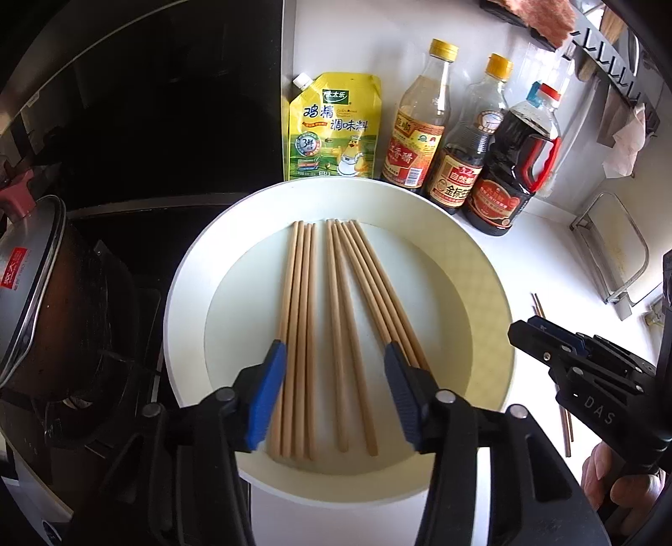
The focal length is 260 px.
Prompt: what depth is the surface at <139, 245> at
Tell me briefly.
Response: It's about 11.1 inches away.

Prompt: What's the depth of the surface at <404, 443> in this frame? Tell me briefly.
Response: The depth is 7.0 inches.

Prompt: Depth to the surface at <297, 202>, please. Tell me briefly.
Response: Maybe 10.4 inches.

